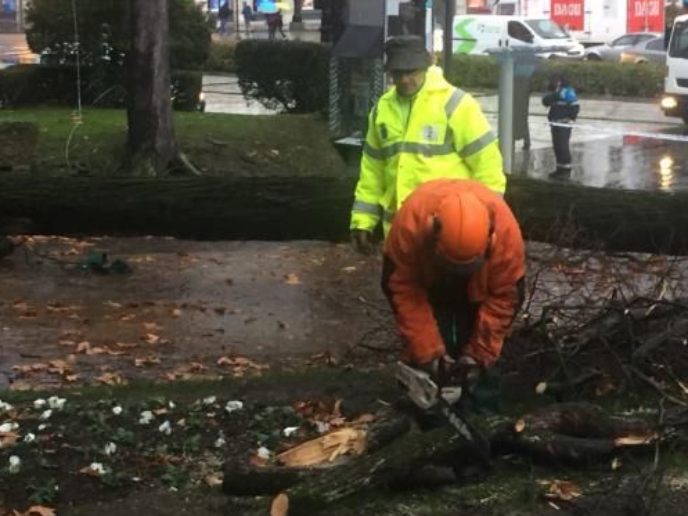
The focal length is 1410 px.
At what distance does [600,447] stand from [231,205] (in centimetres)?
438

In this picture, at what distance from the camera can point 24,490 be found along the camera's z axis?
5497 mm

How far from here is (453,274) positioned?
5.54 meters

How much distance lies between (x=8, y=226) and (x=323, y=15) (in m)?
11.6

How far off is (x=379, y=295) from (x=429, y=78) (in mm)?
4064

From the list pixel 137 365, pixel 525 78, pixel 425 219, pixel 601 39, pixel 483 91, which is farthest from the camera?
pixel 601 39

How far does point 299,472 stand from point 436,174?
1825 mm

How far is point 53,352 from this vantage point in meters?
8.89

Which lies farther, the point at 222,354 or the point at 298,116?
the point at 298,116

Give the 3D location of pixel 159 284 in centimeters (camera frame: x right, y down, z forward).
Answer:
(-143, 21, 1113)

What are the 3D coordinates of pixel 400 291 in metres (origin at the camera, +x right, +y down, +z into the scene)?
(0.23, 0.13, 5.71)

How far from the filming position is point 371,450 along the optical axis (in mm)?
5454

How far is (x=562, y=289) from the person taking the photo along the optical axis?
9.72 meters

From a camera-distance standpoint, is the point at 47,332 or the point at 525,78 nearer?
the point at 47,332

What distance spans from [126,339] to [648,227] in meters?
3.40

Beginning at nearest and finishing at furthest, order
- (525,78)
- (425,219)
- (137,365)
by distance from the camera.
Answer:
(425,219) → (137,365) → (525,78)

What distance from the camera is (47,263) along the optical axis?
11910 millimetres

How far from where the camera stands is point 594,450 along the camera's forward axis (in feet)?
18.6

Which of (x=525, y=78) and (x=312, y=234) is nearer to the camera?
(x=312, y=234)

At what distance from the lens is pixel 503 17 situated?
42096 millimetres

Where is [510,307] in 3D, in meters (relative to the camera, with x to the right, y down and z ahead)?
(0.68, 0.20, 5.76)

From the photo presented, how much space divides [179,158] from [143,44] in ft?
4.17

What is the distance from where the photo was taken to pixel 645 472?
5.34 meters
